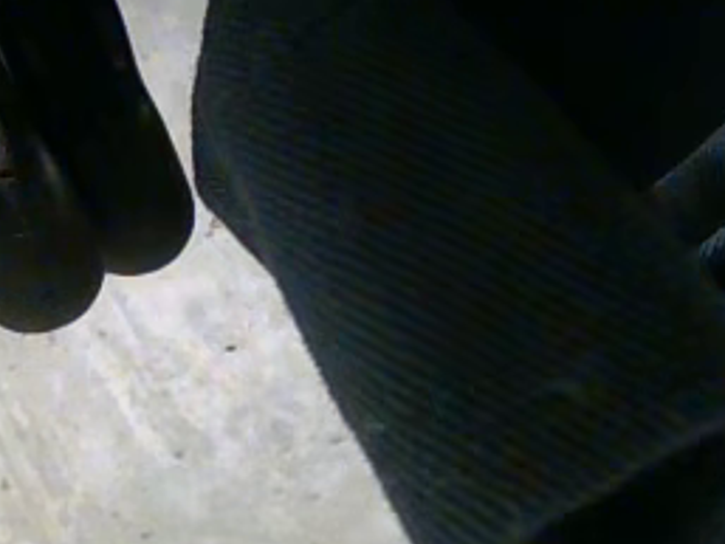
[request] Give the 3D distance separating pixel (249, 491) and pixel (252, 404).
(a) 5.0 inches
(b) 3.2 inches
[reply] (b)
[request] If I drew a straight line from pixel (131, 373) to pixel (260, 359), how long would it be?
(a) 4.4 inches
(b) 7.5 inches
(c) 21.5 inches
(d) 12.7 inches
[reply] (a)
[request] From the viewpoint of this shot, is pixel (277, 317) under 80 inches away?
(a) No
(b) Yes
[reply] (b)
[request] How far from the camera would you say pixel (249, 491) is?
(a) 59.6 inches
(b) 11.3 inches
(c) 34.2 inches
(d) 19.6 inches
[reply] (c)
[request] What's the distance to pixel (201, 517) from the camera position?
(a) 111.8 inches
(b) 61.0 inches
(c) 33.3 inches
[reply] (c)
